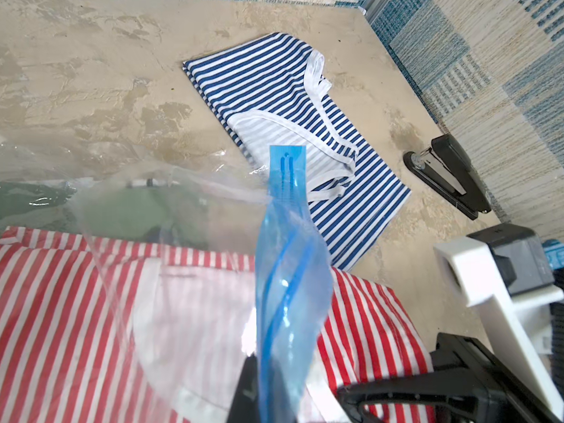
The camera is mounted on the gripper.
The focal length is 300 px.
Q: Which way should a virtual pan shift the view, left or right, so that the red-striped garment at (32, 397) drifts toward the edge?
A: Right
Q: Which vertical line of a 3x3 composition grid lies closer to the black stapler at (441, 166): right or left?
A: Right
